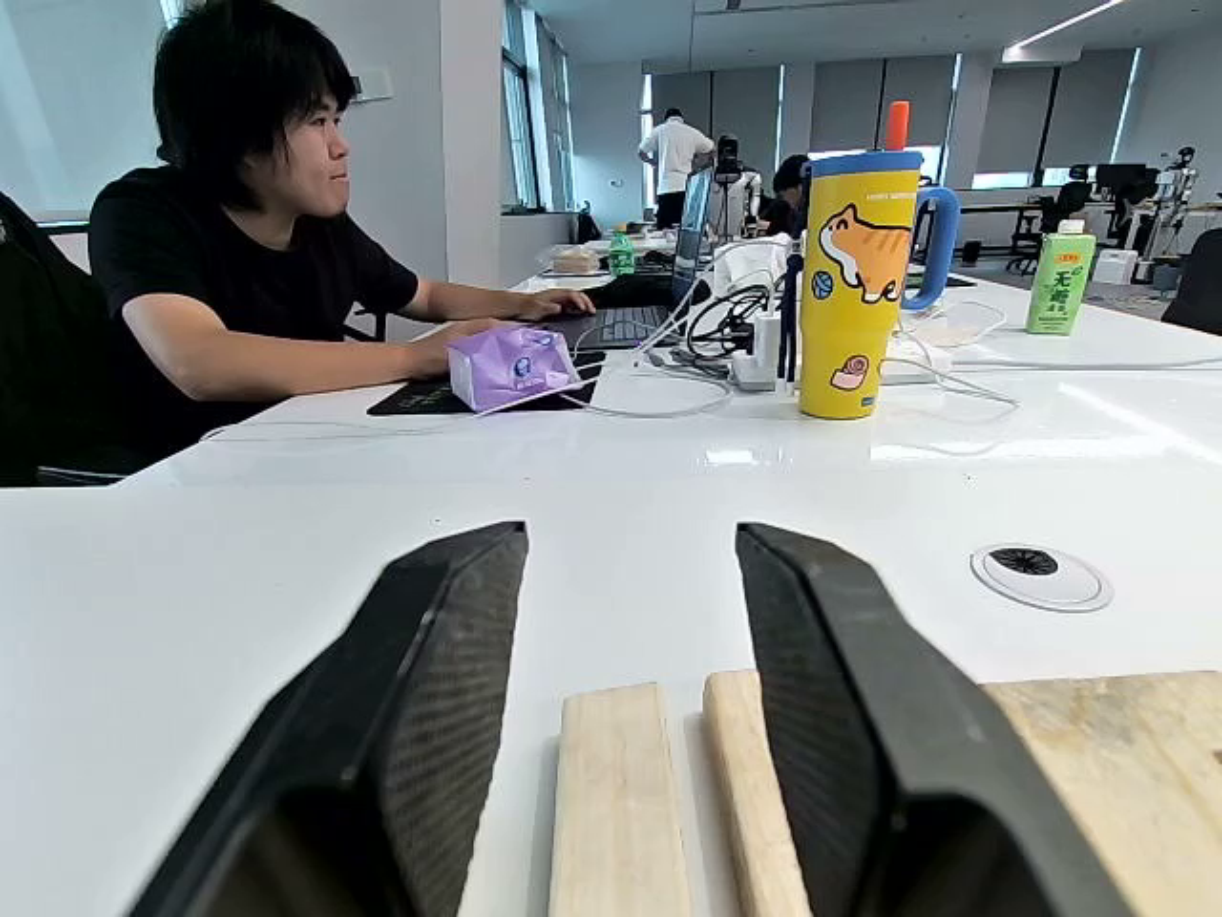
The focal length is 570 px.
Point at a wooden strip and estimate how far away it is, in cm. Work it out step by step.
Location: (617, 845)
Edges: (556, 800), (676, 800)
Size in pixels = 676 - 556 = 120 px
True size ≈ 3.5 cm
Depth = focal length * true size / size in pixels = 570 * 3.5 / 120 = 16.6 cm
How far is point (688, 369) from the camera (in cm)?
71.9
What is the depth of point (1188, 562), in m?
0.295
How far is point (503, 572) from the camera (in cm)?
8.7
